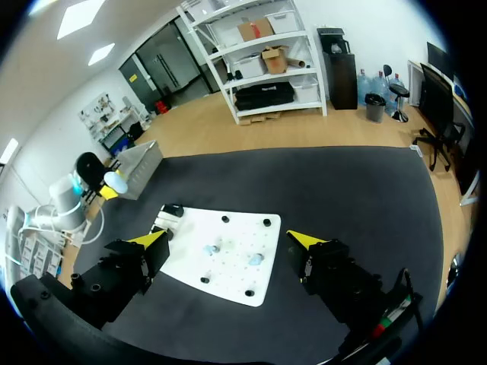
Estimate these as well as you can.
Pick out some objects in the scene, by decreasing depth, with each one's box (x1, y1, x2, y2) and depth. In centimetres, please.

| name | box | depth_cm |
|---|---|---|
| black bag | [128, 122, 144, 141] | 369.7 |
| black bag | [235, 82, 294, 110] | 180.0 |
| white metal shelf | [237, 101, 322, 117] | 166.6 |
| white plastic bin | [289, 75, 320, 103] | 147.5 |
| white plastic bin | [234, 52, 267, 78] | 139.6 |
| white metal shelf | [224, 66, 317, 90] | 133.0 |
| cardboard box | [262, 46, 288, 75] | 122.8 |
| black cabinet | [323, 52, 358, 110] | 114.1 |
| white perforated board | [154, 207, 281, 306] | 25.6 |

